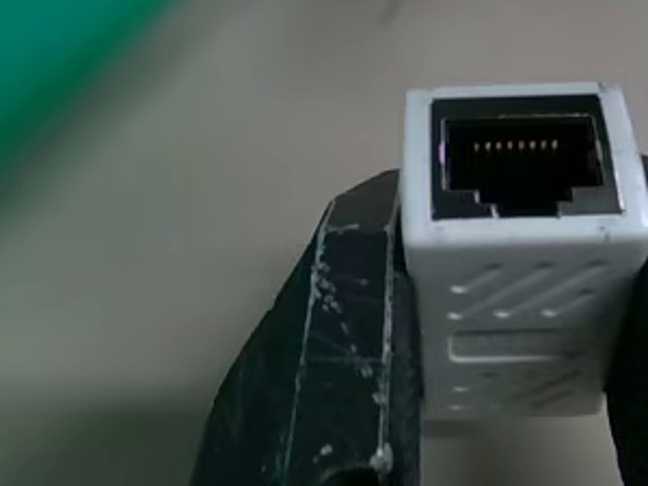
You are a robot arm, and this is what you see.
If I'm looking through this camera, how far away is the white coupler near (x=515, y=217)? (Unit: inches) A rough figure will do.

3 in.

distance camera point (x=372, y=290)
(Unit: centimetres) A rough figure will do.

About 7 cm from the camera.

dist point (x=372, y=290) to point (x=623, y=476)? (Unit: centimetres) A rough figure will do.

3 cm or so.

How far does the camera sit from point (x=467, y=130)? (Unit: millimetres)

The camera is 78 mm from point (x=467, y=130).

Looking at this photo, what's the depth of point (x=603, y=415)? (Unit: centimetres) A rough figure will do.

9 cm or so.

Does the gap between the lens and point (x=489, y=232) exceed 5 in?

nope

